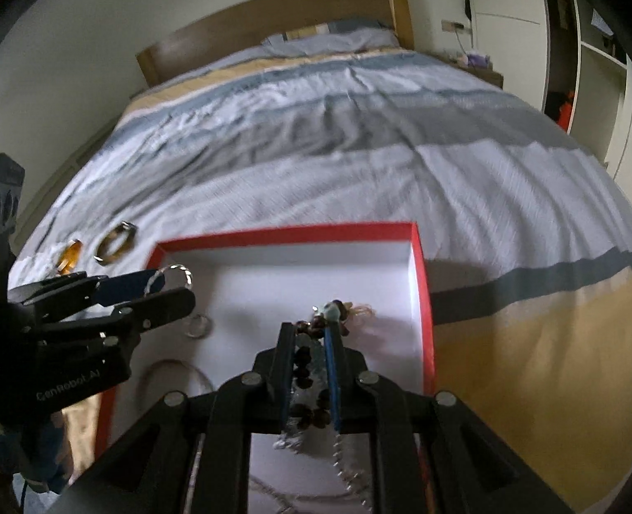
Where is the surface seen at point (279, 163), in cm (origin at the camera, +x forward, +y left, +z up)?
(28.1, 4.2, 11.0)

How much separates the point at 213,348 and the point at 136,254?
17.7 cm

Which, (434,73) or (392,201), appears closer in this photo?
(392,201)

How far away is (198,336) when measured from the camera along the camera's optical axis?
168 mm

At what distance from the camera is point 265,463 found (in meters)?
0.109

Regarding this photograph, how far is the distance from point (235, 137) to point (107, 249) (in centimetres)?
27.4

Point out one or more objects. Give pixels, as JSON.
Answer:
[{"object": "beaded bracelet", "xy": [305, 369]}]

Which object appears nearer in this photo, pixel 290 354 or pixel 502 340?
pixel 290 354

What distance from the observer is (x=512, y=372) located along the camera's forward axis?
0.335ft

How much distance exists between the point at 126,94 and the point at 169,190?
2072 mm

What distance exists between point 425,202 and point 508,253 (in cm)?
8.2

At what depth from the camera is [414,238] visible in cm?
13.9

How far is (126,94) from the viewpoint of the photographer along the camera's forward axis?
1299mm

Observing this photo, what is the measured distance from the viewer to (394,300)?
155 mm

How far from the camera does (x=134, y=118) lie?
954 mm

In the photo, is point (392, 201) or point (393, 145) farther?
point (393, 145)

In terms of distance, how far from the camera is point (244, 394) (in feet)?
0.212

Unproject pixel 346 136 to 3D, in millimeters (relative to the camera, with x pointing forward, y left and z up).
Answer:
(294, -39, 153)
